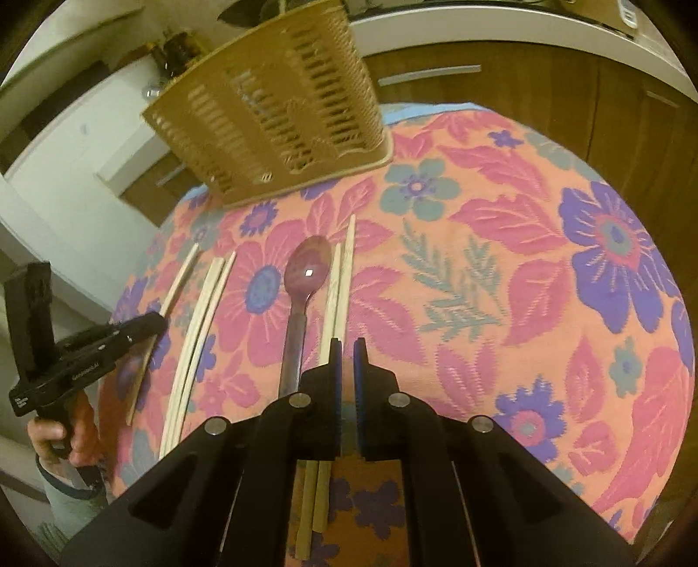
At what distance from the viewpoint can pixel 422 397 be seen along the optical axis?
4.65 inches

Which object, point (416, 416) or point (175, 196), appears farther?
point (175, 196)

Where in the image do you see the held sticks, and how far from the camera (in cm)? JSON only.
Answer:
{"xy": [175, 288], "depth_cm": 22.3}

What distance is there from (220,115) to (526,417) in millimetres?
273

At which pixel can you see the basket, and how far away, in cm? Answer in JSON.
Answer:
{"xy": [270, 108], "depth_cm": 15.9}

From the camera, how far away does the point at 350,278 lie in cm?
16.4

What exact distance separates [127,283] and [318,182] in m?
0.31

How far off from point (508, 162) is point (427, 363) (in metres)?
0.16

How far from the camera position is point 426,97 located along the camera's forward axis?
30.0 cm

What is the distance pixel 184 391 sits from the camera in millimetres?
164

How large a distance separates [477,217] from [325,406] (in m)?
0.14

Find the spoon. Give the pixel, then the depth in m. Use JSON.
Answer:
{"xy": [304, 296], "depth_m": 0.168}

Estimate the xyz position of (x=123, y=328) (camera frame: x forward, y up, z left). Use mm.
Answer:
(166, -38, 190)

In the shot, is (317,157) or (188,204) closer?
(317,157)

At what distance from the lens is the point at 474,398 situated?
0.356ft

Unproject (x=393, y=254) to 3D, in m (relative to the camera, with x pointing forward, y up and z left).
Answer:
(0.162, 0.018, -0.028)

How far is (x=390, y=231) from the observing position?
0.17 metres

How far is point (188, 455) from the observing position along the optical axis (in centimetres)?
5.0

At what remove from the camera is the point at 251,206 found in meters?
0.24

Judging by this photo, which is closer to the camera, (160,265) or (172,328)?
(172,328)
